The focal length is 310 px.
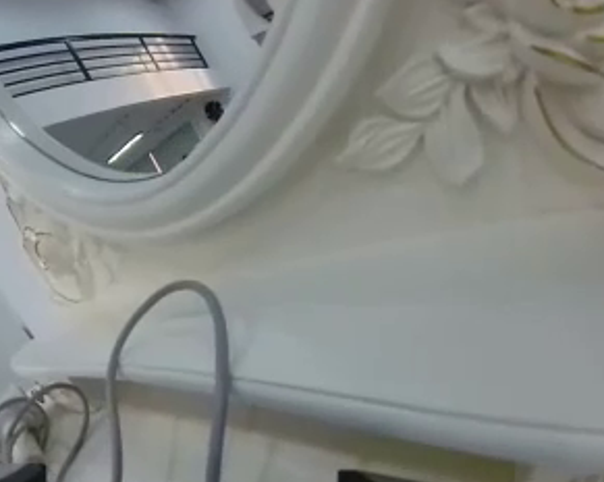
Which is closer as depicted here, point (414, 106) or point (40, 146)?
point (414, 106)

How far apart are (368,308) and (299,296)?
0.051 meters

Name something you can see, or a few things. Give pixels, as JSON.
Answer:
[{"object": "cable", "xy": [218, 408]}]

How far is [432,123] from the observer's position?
0.551 ft

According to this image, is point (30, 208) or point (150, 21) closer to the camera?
point (30, 208)

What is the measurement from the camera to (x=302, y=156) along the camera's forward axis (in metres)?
0.190

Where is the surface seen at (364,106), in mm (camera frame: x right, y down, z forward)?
(35, -70, 173)

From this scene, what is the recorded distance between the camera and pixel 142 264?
0.958ft

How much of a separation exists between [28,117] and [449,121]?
0.433 m

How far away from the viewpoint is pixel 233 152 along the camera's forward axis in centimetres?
19.3

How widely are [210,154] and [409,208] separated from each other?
12.3 cm

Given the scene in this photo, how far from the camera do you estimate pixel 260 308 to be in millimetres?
193

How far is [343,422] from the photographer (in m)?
0.103

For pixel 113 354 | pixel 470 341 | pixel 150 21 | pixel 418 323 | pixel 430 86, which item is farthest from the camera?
pixel 150 21

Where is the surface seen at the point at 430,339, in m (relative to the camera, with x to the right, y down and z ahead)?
(0.051, 0.035, 0.121)

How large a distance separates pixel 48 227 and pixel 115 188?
15.6 cm

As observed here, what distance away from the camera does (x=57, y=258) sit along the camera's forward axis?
32.9cm

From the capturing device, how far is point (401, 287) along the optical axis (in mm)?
167
